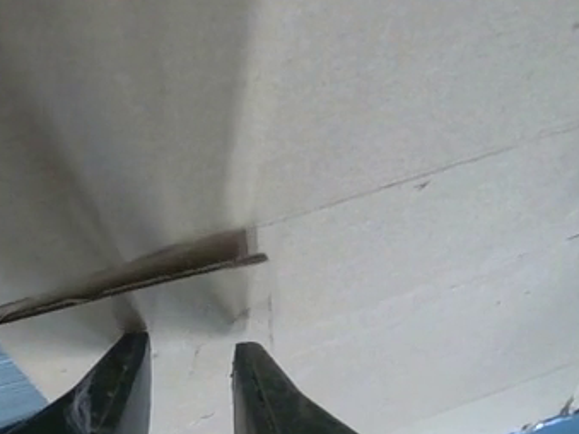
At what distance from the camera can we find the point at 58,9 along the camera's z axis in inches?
2.97

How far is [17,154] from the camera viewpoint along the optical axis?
0.299ft

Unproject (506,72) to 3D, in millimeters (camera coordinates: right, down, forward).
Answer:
(37, -25, 123)

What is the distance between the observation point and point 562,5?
0.114 m

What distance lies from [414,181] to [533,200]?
0.154 feet

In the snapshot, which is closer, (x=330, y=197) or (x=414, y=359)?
(x=330, y=197)

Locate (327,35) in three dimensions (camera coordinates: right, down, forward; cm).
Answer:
(0.5, -2.5, 9.7)

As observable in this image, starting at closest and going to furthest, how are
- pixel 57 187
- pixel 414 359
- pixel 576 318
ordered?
1. pixel 57 187
2. pixel 414 359
3. pixel 576 318

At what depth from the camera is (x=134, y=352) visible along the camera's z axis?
0.414 ft

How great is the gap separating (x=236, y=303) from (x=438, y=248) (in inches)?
2.15

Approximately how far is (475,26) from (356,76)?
0.064 ft

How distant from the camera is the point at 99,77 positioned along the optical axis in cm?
8.6

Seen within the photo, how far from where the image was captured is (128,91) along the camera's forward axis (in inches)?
3.55

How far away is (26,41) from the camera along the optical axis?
77mm

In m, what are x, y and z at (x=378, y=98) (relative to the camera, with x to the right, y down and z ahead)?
(0.014, -0.019, 0.114)

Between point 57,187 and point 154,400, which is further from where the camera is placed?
point 154,400

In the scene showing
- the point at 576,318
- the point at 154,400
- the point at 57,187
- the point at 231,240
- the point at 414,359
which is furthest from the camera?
the point at 576,318

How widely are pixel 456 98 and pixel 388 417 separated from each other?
226 millimetres

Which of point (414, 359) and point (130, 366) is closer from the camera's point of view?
point (130, 366)

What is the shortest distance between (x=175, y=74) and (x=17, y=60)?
0.84 inches

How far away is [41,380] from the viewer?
151mm

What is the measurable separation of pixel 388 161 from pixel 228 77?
4.6 cm

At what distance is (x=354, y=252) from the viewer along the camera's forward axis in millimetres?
159
